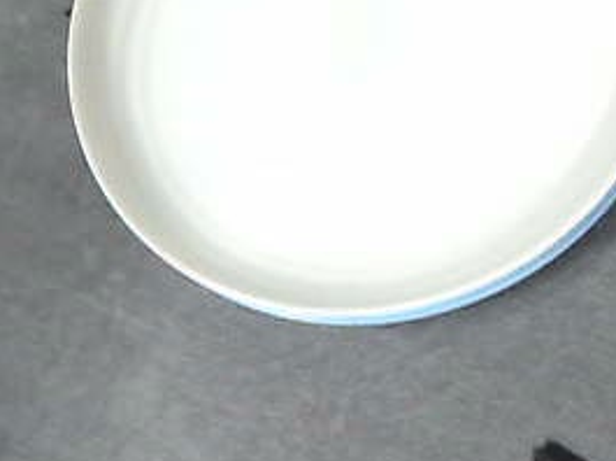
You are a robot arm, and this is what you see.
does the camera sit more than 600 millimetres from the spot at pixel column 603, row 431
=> No.
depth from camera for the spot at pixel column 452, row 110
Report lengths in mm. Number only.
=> 368
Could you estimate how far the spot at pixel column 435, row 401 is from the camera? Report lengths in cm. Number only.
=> 34.0
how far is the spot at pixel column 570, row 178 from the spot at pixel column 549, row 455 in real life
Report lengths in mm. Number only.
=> 234
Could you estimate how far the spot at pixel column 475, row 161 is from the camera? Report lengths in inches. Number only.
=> 14.2
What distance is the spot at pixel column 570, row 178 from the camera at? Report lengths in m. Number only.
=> 0.345
